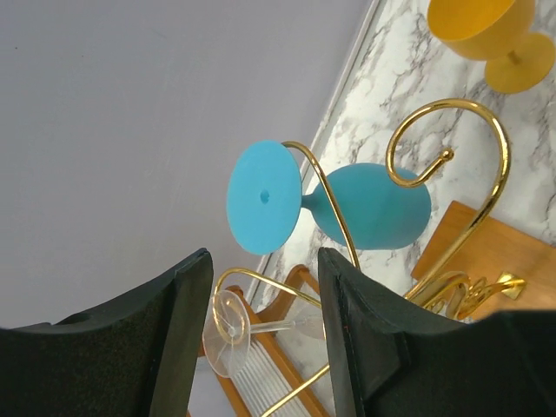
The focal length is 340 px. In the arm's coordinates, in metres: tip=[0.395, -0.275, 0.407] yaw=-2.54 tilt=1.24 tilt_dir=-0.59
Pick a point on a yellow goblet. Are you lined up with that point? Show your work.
Yellow goblet: at (487, 30)
Going straight down, the gripper lands at: (503, 270)
Error right in the picture ≈ 0.050 m (as if seen from straight overhead; perspective puts the point's pixel left of the landing spot)
Error up in the picture ≈ 0.208 m
Picture right, in the arm's axes = (cos(yaw), sin(yaw)) = (cos(-2.54), sin(-2.54)) = (-0.824, -0.566)
Picture up, in the arm's axes = (-sin(yaw), cos(yaw)) = (0.566, -0.824)
Move = error right × picture right + error up × picture up = 0.050 × (-0.824, -0.566) + 0.208 × (0.566, -0.824) = (0.077, -0.200) m
New position = tip + move = (0.395, -0.275) + (0.077, -0.200) = (0.472, -0.475) m
Length of the move = √(0.077² + (-0.200)²) = 0.214 m
Lined up (within 0.02 m)? 0.214 ≥ 0.02, so no
